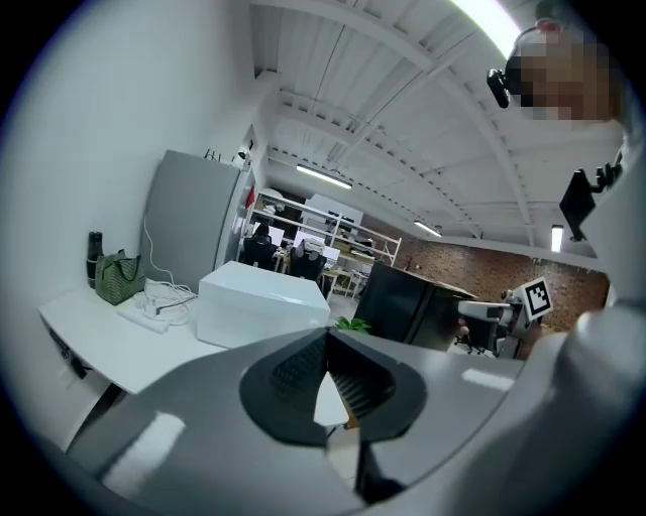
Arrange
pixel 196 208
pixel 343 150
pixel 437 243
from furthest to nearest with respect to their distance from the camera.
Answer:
pixel 437 243 → pixel 343 150 → pixel 196 208

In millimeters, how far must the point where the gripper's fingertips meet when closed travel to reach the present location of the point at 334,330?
3

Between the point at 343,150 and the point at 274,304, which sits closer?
the point at 274,304

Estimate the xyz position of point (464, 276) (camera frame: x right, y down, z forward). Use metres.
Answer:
(4.099, 0.587, 3.532)

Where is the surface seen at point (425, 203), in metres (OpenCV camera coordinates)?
(2.513, -1.348, 3.302)

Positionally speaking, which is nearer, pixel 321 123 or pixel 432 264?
pixel 321 123

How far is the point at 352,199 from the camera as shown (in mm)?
4191

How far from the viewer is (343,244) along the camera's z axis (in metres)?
3.78

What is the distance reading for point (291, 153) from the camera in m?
3.13

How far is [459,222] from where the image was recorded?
10.571 ft

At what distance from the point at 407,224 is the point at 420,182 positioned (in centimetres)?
255.2

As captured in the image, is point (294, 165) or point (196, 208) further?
point (294, 165)

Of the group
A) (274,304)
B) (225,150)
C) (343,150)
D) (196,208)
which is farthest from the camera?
(343,150)

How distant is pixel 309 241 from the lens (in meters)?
1.97

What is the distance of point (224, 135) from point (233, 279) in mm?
1455

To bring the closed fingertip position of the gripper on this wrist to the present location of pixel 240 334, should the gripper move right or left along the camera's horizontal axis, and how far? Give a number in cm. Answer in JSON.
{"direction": "left", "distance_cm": 30.0}

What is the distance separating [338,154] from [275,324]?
3.14m

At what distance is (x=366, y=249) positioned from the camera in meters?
4.05

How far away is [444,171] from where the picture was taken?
1938mm

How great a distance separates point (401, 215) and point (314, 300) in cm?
475.8

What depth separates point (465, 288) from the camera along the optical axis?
11.222 feet

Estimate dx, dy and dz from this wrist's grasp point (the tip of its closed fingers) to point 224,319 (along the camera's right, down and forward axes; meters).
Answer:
(-0.343, 0.159, 0.325)

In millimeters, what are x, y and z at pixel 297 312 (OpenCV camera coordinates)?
(-94, 192, 495)

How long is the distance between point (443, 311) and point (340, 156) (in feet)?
10.24

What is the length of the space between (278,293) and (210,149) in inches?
56.51

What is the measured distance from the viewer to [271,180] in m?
4.09

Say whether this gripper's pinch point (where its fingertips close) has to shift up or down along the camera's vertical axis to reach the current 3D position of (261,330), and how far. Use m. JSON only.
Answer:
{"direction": "down", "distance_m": 0.200}
